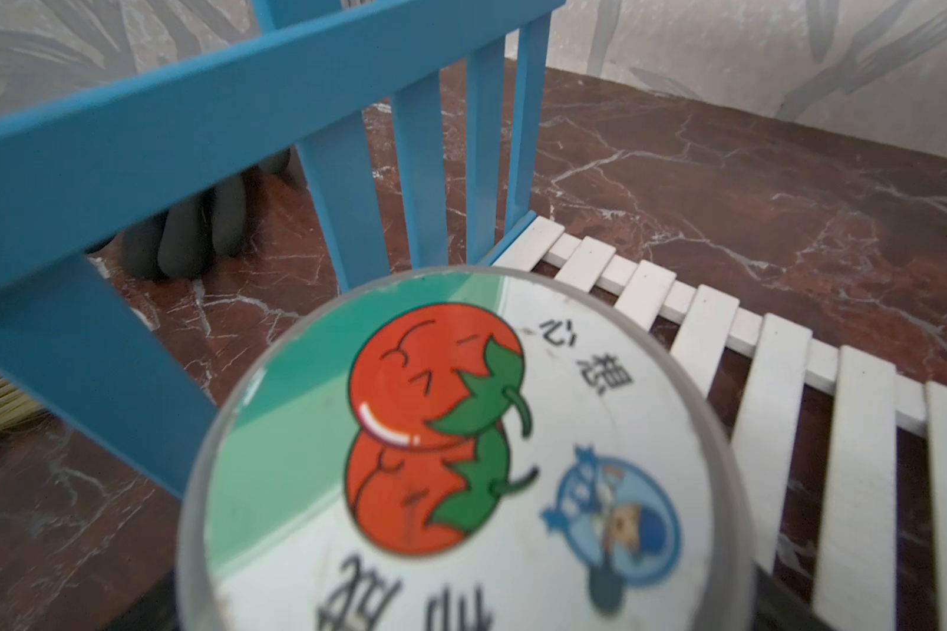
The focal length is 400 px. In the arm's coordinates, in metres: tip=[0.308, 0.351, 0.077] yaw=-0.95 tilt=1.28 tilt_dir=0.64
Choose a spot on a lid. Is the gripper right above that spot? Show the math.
Lid: pixel (360, 496)
Where the gripper would land: (466, 507)
Offset right in the image: about -0.012 m
Offset up in the image: about -0.013 m, ignoring height (the point only appears above the landing spot because of the viewpoint)
Image right, in the arm's axes = (cos(yaw), sin(yaw)) = (cos(-0.95), sin(-0.95)) = (0.582, -0.813)
Image up, in the arm's axes = (-sin(yaw), cos(yaw)) = (0.813, 0.582)
Move = offset right * image right + offset up * image up = -0.012 * (0.582, -0.813) + (-0.013) * (0.813, 0.582) = (-0.018, 0.002) m
Goal = tip + move = (0.308, 0.351) + (-0.018, 0.002) = (0.290, 0.353) m
Distance to move = sqrt((-0.018)^2 + 0.002^2) = 0.018 m
Lined up (within 0.02 m)? 0.018 < 0.02, so yes
